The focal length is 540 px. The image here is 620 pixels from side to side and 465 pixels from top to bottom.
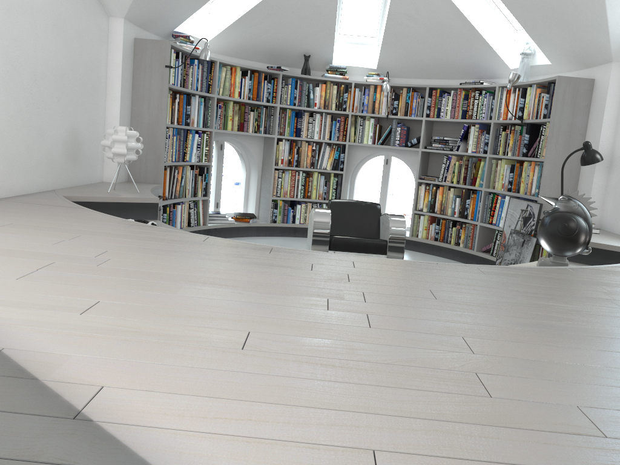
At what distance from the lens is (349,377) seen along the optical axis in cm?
124

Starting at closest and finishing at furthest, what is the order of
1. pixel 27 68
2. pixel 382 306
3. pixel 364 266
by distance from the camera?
pixel 382 306, pixel 364 266, pixel 27 68

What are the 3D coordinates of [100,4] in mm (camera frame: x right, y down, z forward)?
(-1789, -1806, 4575)

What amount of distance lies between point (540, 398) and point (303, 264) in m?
1.27

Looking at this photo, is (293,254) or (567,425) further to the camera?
(293,254)

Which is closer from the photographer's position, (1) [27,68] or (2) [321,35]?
(1) [27,68]

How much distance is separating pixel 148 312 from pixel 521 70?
17.3ft

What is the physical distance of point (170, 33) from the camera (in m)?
5.60

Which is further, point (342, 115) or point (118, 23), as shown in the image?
point (342, 115)

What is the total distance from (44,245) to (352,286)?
1.30 meters

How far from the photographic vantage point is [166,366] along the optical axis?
47.6 inches

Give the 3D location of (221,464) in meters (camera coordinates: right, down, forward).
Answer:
(-0.14, 0.40, 0.87)

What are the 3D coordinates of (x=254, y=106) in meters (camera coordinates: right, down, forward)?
(-0.70, -1.38, 6.74)

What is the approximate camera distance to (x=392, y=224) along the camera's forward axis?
4.70m

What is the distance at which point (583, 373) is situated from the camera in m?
1.39

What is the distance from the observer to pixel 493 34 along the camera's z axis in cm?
584

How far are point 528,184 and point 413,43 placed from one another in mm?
2193

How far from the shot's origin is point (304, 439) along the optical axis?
0.96 m

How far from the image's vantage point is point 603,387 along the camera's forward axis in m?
1.31

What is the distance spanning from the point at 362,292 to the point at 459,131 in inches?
201

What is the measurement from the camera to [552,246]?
354 centimetres

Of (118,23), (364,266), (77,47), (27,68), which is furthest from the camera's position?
(118,23)

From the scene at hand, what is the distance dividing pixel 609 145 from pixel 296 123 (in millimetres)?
3547
